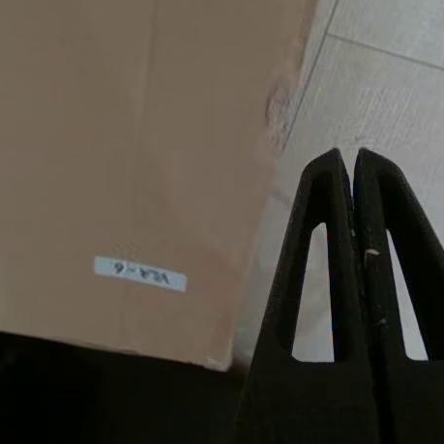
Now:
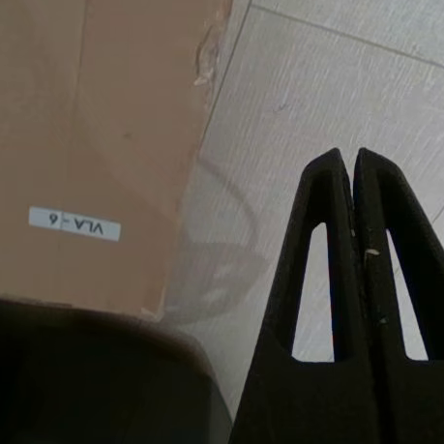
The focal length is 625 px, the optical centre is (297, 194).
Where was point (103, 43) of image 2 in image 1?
[169, 94]
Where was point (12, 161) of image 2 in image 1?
[77, 211]
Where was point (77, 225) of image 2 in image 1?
[143, 275]
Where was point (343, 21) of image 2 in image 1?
[425, 50]
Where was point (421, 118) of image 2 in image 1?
out of view
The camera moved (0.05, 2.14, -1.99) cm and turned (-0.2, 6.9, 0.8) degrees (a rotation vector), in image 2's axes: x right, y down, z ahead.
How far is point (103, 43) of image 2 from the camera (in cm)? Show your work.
Same point in image 1: (169, 94)
Lens distortion: small
Corrected for the turn = (169, 94) rotated by (0.2, -6.9, -0.8) degrees = (87, 91)
Disparity in y = 91 − 43 = 48 px
Pixels from centre = 91 − 194 = -103 px
Depth = (focal length × move down − pixels from centre × move ahead) / disparity = (625 × 2.14 − (-103) × (-1.99)) / 48 = (1337.5 − 204.97) / 48 = 1132.53 / 48 = 23.6 cm
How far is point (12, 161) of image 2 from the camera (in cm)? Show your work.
Same point in image 1: (77, 211)
Lens distortion: small
Corrected for the turn = (77, 211) rotated by (0.2, -6.9, -0.8) degrees = (-11, 213)
Disparity in y = 213 − 161 = 52 px
Pixels from centre = 213 − 194 = 19 px
Depth = (focal length × move down − pixels from centre × move ahead) / disparity = (625 × 2.14 − 19 × (-1.99)) / 52 = (1337.5 − (-37.81)) / 52 = 1375.31 / 52 = 26.4 cm
